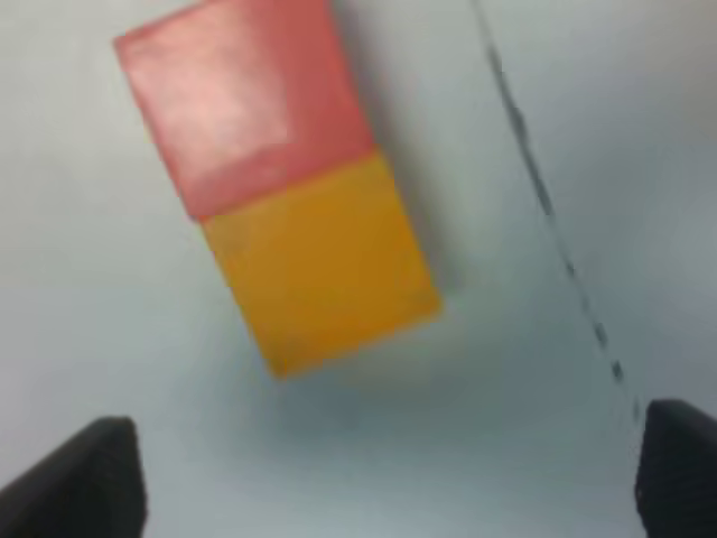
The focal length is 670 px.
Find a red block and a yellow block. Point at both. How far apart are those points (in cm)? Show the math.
Red block: at (230, 126), depth ≈ 12.5 cm
Yellow block: at (322, 262), depth ≈ 13.3 cm
Gap across the image ≈ 3.0 cm
Depth gap = 13.3 - 12.5 = 0.8 cm
Distance = √(gap across the image² + depth gap²) = √(3.0² + 0.8²) = 3.1 cm
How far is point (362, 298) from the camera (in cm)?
13.5
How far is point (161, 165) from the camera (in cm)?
16.2
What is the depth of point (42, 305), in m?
0.170
